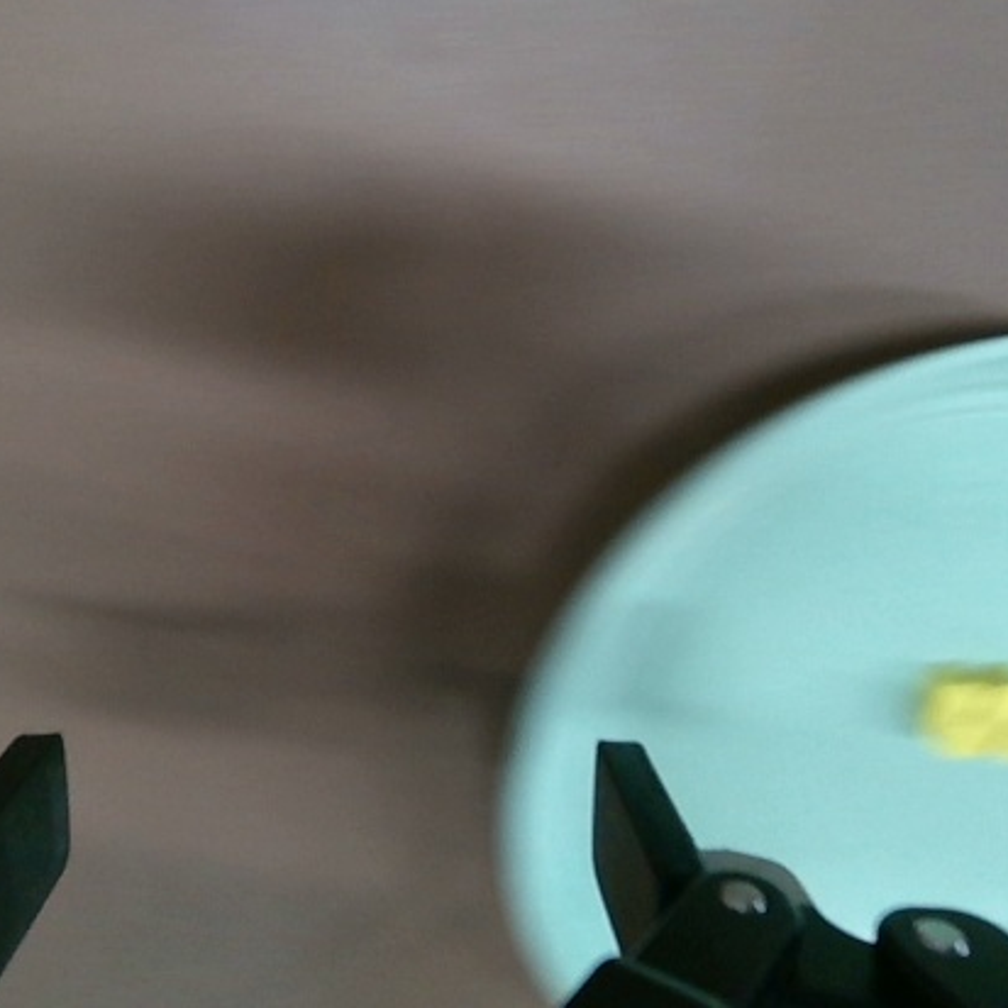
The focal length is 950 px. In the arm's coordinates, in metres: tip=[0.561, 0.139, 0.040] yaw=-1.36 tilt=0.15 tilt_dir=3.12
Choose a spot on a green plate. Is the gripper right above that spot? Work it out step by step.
Green plate: pixel (838, 569)
Where the gripper would land: (357, 643)
Offset right in the image ≈ 0.099 m
Offset up in the image ≈ 0.020 m
Image right, in the arm's axes = (cos(yaw), sin(yaw)) = (cos(-1.36), sin(-1.36)) = (0.209, -0.978)
Image up, in the arm's axes = (-sin(yaw), cos(yaw)) = (0.978, 0.209)
Move = offset right × image right + offset up × image up = 0.099 × (0.209, -0.978) + 0.020 × (0.978, 0.209) = (0.040, -0.093) m
New position = tip + move = (0.561, 0.139) + (0.040, -0.093) = (0.601, 0.046) m
Distance to move = √(0.040² + (-0.093)²) = 0.101 m
Lined up (within 0.02 m)? 0.101 ≥ 0.02, so no
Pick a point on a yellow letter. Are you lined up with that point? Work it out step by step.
Yellow letter: pixel (992, 713)
Where the gripper would land: (357, 643)
Offset right in the image ≈ 0.135 m
Offset up in the image ≈ -0.011 m
Image right, in the arm's axes = (cos(yaw), sin(yaw)) = (cos(-1.36), sin(-1.36)) = (0.209, -0.978)
Image up, in the arm's axes = (-sin(yaw), cos(yaw)) = (0.978, 0.209)
Move = offset right × image right + offset up × image up = 0.135 × (0.209, -0.978) + (-0.011) × (0.978, 0.209) = (0.017, -0.134) m
New position = tip + move = (0.561, 0.139) + (0.017, -0.134) = (0.578, 0.005) m
Distance to move = √(0.017² + (-0.134)²) = 0.135 m
Lined up (within 0.02 m)? 0.135 ≥ 0.02, so no
